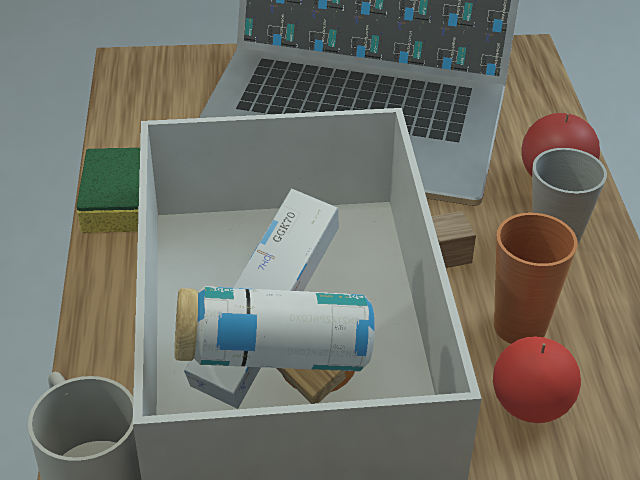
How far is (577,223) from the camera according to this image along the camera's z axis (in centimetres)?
111.0

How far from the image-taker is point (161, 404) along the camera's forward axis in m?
0.97

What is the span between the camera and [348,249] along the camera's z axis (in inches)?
44.45

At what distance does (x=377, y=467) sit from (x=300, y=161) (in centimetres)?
37.5

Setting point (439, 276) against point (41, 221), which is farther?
point (41, 221)

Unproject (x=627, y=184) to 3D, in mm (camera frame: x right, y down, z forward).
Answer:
(720, -130, 2592)

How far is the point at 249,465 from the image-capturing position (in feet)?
2.81

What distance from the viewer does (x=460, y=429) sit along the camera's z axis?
33.67 inches

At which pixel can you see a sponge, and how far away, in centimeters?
(109, 190), 114.2 centimeters

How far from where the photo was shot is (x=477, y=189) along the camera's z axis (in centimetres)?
119.0

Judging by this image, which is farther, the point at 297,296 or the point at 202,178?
the point at 202,178

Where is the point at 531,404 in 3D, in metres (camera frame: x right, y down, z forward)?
(0.177, 0.138, 0.928)

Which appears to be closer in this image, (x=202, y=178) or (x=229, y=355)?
(x=229, y=355)

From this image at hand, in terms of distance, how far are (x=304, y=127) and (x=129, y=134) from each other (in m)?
0.26

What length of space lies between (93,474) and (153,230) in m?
0.30

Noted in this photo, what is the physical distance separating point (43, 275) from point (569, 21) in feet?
5.48

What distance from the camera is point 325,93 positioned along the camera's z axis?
1.32 metres

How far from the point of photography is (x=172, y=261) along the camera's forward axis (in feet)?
3.65
